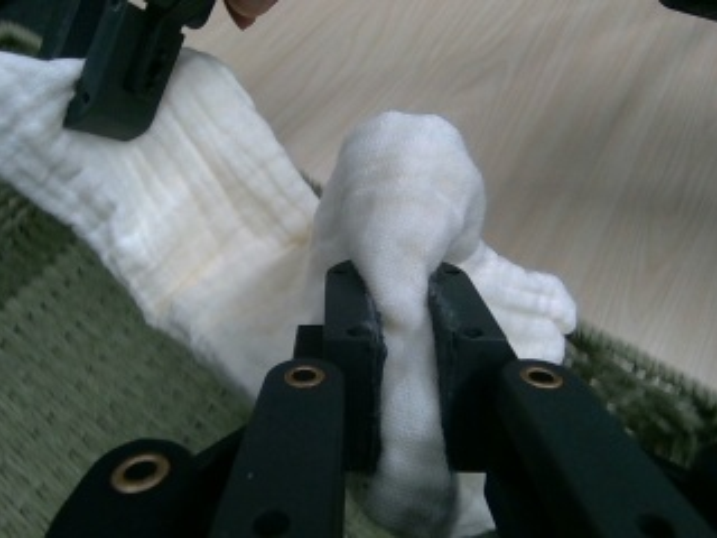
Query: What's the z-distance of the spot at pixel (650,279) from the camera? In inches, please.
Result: Roughly 12.9 inches.
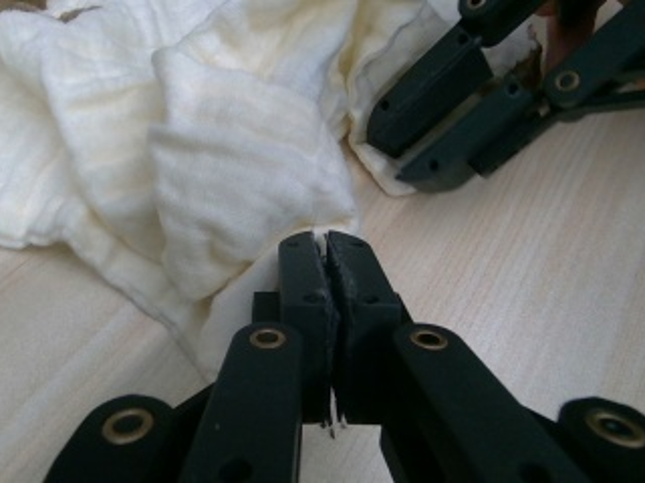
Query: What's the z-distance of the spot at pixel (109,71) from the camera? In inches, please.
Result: Roughly 4.4 inches.
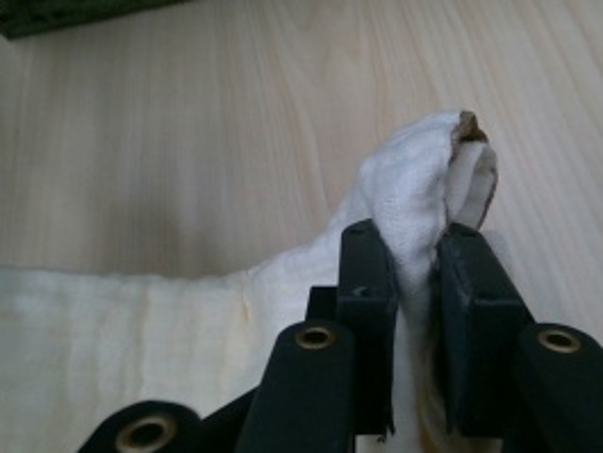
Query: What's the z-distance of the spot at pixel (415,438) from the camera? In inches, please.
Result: Roughly 3.3 inches.
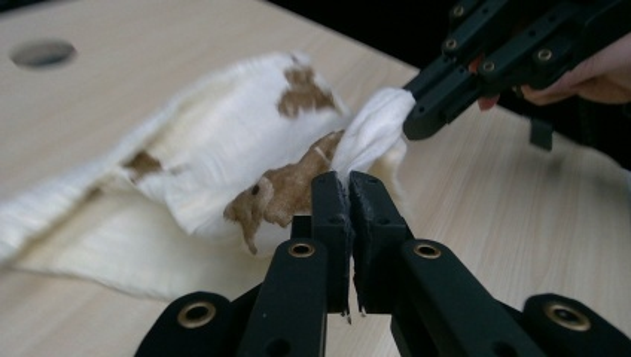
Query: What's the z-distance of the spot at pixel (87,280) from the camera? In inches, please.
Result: Roughly 7.1 inches.
